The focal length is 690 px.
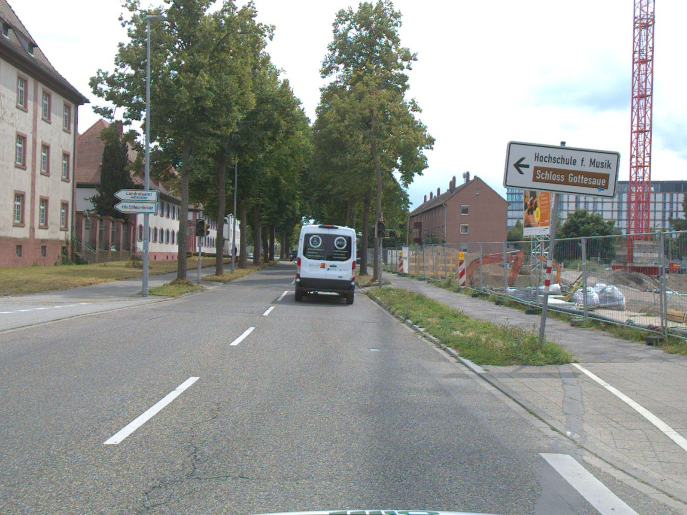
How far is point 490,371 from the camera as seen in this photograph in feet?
32.2

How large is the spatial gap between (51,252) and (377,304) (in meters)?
29.9

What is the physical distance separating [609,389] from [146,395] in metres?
5.46

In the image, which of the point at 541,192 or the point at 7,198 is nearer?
the point at 541,192

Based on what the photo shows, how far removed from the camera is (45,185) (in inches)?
1781

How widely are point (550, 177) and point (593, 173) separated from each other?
673 millimetres

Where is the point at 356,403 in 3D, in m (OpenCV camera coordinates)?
(0.14, 1.49, 7.40)

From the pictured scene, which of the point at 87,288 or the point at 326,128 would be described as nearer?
the point at 87,288

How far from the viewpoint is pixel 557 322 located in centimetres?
1705

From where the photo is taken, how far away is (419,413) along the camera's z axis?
7.00 m

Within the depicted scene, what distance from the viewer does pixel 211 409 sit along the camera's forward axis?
22.5 feet

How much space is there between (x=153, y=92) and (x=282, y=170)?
38767 millimetres

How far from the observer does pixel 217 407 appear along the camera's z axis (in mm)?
6997

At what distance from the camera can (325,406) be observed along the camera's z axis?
7.22m

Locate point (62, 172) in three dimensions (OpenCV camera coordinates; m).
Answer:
(-19.50, -5.66, 48.28)

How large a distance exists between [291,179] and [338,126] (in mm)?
22082

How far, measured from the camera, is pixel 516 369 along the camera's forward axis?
397 inches

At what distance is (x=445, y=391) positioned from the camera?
830cm

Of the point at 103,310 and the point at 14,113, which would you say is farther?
the point at 14,113

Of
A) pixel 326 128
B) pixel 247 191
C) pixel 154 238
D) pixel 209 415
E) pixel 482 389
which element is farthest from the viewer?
pixel 154 238

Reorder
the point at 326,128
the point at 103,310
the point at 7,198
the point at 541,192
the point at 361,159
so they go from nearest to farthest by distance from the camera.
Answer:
the point at 541,192, the point at 103,310, the point at 361,159, the point at 7,198, the point at 326,128

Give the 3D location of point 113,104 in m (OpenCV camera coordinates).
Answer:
(-9.31, -5.91, 28.05)

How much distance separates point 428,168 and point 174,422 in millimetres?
38265
